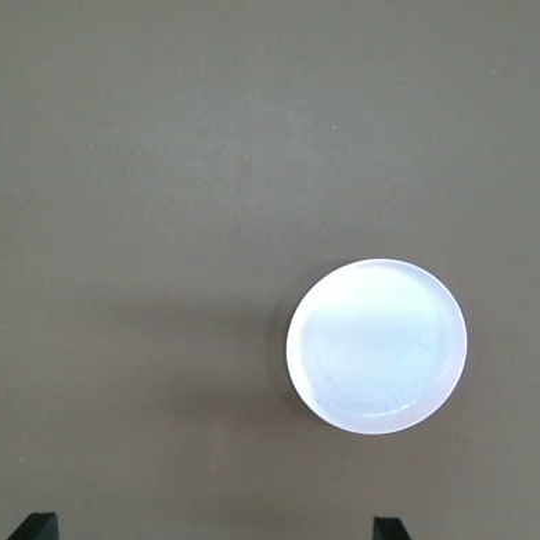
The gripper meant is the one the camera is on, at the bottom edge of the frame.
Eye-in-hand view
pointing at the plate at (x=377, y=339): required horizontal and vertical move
Right 142 mm, then up 8 mm.
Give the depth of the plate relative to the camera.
562 mm.
